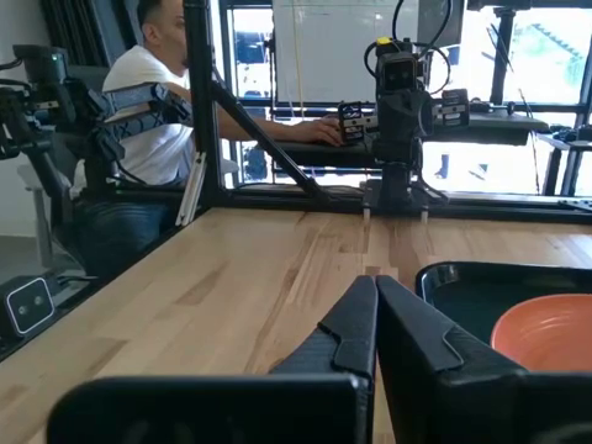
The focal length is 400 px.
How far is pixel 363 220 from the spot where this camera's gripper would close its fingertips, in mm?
630

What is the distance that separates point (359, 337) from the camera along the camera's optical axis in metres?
0.07

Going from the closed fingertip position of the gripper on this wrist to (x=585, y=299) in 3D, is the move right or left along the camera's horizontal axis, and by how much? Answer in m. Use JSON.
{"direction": "right", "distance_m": 0.272}

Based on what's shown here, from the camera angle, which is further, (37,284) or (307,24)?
(307,24)

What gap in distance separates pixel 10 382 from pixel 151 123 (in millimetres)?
580

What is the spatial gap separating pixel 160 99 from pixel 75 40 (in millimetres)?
2075

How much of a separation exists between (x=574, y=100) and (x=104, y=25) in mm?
3644

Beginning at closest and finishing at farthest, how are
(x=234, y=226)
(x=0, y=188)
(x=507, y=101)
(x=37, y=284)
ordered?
1. (x=37, y=284)
2. (x=234, y=226)
3. (x=507, y=101)
4. (x=0, y=188)

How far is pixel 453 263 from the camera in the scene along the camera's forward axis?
1.572ft

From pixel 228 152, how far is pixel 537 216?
62.4 cm

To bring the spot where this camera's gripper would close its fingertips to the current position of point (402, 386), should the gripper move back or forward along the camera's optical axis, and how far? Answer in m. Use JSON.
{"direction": "back", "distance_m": 0.033}

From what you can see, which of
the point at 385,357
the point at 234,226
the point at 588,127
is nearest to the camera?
the point at 385,357

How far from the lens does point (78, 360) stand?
389 millimetres

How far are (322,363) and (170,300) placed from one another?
455 mm

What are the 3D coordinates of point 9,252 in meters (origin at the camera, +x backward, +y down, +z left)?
(-2.618, 0.185, 1.736)

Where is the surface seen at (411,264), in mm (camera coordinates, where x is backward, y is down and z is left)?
(-549, 60, -163)

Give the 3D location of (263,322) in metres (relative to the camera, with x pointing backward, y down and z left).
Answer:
(-0.436, 0.108, 0.034)

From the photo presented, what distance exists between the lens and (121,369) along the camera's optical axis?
1.231ft

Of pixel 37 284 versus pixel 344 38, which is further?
pixel 344 38

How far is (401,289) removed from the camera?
0.09m

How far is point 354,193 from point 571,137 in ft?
7.17

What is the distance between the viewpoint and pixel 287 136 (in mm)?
1162

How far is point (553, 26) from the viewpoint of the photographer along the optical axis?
312.8 cm

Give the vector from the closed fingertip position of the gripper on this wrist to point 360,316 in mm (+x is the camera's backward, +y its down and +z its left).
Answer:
(30, 0, 10)

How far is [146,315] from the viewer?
458 millimetres

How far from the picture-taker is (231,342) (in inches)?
15.99

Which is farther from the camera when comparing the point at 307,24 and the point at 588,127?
the point at 307,24
